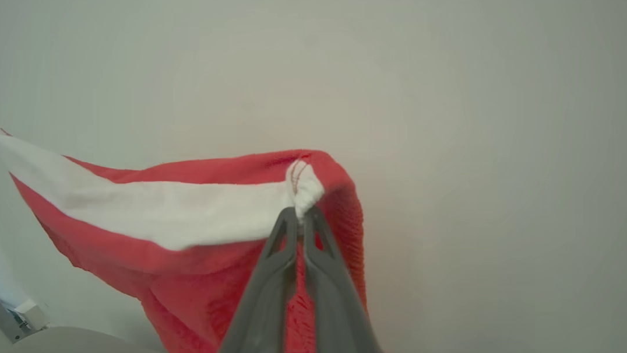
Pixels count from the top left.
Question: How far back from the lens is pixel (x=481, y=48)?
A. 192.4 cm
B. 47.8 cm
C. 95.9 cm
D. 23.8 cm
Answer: D.

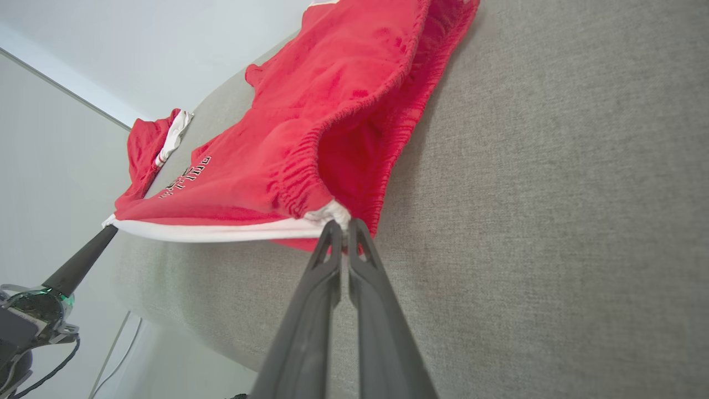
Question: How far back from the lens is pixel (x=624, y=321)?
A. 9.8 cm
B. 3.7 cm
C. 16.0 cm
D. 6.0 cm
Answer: A.

